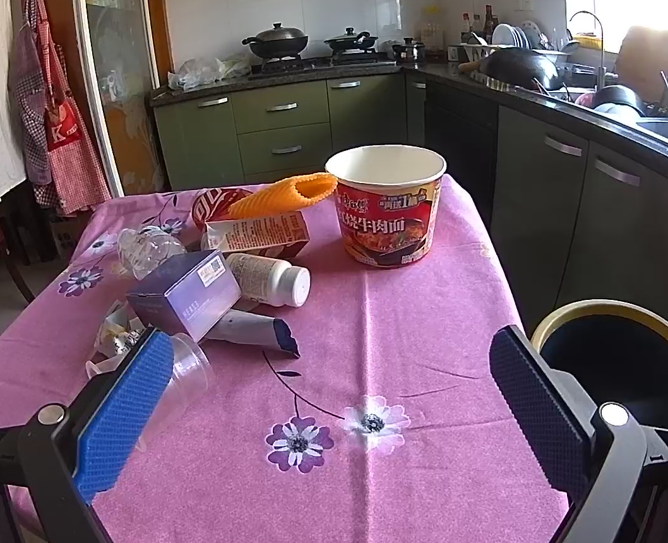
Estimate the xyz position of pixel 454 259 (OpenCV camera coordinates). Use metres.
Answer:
(0.139, -0.012, 0.434)

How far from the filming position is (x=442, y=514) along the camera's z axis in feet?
0.67

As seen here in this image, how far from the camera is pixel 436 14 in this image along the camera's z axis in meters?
2.02

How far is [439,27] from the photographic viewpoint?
6.772 feet

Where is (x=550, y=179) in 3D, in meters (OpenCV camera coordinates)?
(0.558, -0.221, 0.867)

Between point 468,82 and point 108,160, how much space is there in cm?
132.2

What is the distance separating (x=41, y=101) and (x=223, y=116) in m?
0.92

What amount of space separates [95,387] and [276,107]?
1885 millimetres

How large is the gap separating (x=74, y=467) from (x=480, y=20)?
225.8cm

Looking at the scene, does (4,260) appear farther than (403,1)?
No

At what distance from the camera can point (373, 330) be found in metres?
0.35

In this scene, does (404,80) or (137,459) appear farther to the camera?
(404,80)

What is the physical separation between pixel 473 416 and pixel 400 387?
63 millimetres

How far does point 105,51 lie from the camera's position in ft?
3.79

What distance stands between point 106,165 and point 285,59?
3.804 feet

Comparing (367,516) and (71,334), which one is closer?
(367,516)

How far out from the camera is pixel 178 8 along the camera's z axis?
178.1 cm

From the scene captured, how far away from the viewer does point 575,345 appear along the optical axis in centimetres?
41.3

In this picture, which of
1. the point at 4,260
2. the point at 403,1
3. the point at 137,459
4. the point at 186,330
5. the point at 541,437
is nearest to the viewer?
the point at 541,437

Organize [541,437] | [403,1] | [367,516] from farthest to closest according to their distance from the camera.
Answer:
[403,1], [367,516], [541,437]

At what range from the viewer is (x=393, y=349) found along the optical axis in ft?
1.09

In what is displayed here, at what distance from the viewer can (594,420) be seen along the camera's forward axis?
6.6 cm

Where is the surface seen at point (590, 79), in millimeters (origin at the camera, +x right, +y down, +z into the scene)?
(936, -657, 1047)
